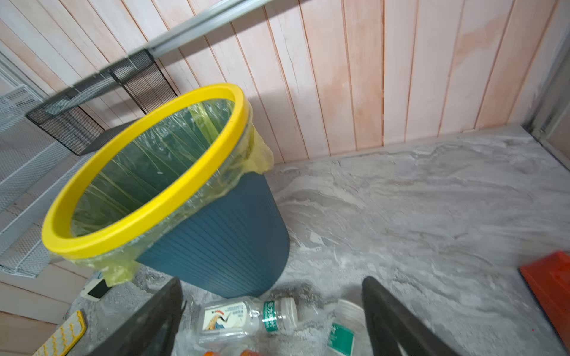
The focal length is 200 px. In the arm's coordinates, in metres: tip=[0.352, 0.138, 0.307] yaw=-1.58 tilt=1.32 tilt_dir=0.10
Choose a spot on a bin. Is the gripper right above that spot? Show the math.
Bin: at (167, 202)
Going straight down, the gripper lands: below the image
Gap right in the image: about -0.088 m
Gap up in the image: about 0.072 m
Image right, in the arm's axes = (cos(yaw), sin(yaw)) = (cos(-1.58), sin(-1.58)) = (-0.009, -1.000)
Image up, in the arm's axes = (-sin(yaw), cos(yaw)) = (1.000, -0.009)
Move = gap right * image right + gap up * image up = -0.088 * (-0.009, -1.000) + 0.072 * (1.000, -0.009) = (0.073, 0.087) m
Goal = tip + move = (0.352, 0.138) + (0.073, 0.087) = (0.425, 0.225) m
Length of the move = sqrt(0.073^2 + 0.087^2) = 0.114 m
Lined up (within 0.02 m)? 0.114 >= 0.02, so no
